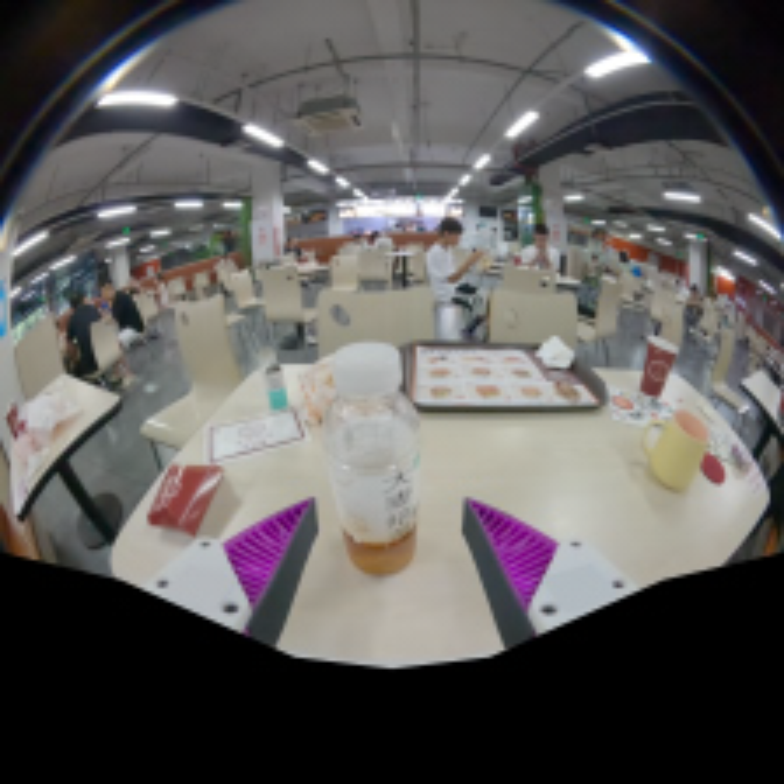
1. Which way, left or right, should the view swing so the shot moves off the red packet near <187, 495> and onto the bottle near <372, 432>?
right
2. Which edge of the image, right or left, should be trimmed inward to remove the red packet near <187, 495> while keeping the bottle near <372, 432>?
left
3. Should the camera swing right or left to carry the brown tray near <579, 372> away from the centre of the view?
left
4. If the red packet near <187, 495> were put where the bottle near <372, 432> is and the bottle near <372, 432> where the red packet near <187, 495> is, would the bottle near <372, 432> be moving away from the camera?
yes
